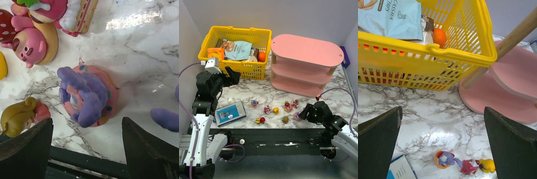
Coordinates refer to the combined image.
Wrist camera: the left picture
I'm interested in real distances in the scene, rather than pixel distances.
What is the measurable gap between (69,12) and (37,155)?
10.8 centimetres

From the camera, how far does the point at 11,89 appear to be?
26.3 cm

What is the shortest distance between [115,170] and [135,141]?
0.395ft

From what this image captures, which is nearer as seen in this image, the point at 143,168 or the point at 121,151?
the point at 143,168

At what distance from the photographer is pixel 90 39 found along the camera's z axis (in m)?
0.178

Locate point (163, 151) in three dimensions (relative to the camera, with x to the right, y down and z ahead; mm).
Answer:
(32, 27, 78)

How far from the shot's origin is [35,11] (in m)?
0.140

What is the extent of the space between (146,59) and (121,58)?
0.076ft

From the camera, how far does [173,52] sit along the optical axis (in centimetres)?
14.2

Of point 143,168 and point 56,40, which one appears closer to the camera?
point 143,168

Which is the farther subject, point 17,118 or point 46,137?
point 17,118

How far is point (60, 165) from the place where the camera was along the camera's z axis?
0.251 meters

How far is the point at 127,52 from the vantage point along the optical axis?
0.161 m

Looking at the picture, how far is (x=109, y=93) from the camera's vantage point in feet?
0.521

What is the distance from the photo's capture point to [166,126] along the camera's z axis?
0.076 m

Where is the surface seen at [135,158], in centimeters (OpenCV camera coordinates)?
(2.5, 3.8, 9.8)

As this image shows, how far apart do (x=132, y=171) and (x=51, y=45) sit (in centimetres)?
14.0
